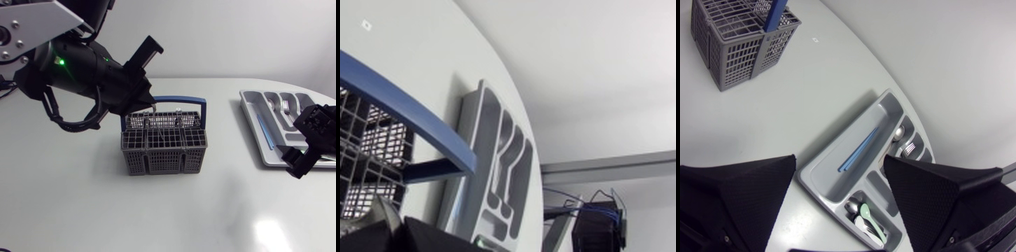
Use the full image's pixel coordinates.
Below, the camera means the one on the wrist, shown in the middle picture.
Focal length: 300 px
**Question:** How distant is the point at x=430, y=85 from the point at x=563, y=44?
(1) 66.9 centimetres
(2) 44.7 centimetres
**Answer:** 2

**Question:** What distance is the point at x=430, y=85 from the camera at?
(1) 94.4 centimetres
(2) 162.0 centimetres
(3) 32.0 centimetres
(4) 55.0 centimetres
**Answer:** 4

**Question:** distance camera the point at x=463, y=124
(1) 58.6 centimetres
(2) 100.1 centimetres
**Answer:** 1

**Question:** What's the camera's distance to the point at x=369, y=46?
(1) 21.1 centimetres
(2) 42.7 centimetres
**Answer:** 2

**Question:** Straight-line distance, the point at x=463, y=124 to the point at x=569, y=126?
(1) 69.6 centimetres
(2) 35.2 centimetres
**Answer:** 1

**Question:** Is the point at x=563, y=44 less than 50 centimetres away from where the picture was taken?
(1) Yes
(2) No
**Answer:** 2

**Question:** Tell me how far into the scene the point at x=569, y=126 sits, measured from the camera.
(1) 119.6 centimetres
(2) 26.6 centimetres
(3) 56.5 centimetres
(4) 253.4 centimetres
**Answer:** 1

**Question:** The point at x=513, y=89 is less than 40 centimetres from camera, true?
(1) No
(2) Yes
**Answer:** 1

